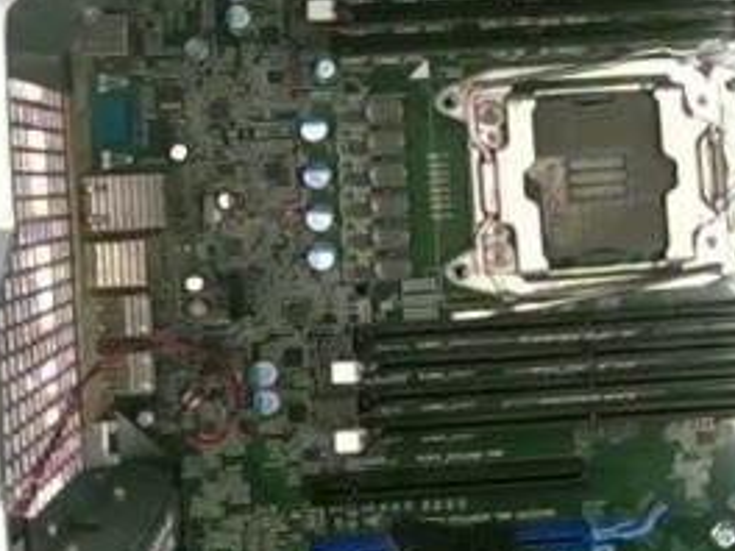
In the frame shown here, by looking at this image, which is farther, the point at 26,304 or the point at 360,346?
the point at 360,346

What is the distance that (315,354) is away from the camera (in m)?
0.365

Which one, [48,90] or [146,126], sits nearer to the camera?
[48,90]

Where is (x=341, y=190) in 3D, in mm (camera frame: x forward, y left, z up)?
(359, 9, 28)

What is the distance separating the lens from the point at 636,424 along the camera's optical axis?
367 mm

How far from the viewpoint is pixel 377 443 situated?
365 millimetres

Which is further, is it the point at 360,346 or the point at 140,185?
the point at 360,346

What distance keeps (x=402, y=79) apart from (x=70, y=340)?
13.2cm

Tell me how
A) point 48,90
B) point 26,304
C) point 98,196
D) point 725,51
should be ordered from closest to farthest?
point 26,304 < point 48,90 < point 98,196 < point 725,51

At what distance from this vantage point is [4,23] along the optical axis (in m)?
0.224

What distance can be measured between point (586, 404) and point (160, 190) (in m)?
0.154

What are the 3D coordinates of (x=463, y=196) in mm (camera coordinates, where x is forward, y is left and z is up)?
(360, -32, 27)

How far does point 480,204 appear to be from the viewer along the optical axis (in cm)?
35.6

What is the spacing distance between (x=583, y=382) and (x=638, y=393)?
19 millimetres

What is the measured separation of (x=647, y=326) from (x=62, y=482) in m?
0.187

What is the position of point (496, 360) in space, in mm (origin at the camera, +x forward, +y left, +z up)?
(364, -43, -27)

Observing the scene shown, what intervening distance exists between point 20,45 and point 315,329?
0.462 ft

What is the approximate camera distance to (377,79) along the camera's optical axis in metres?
0.357

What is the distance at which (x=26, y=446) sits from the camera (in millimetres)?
280

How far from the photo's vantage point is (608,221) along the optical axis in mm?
358

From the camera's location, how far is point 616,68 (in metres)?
0.354

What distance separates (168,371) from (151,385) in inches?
0.61

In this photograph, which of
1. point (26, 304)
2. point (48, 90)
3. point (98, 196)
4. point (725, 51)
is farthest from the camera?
point (725, 51)
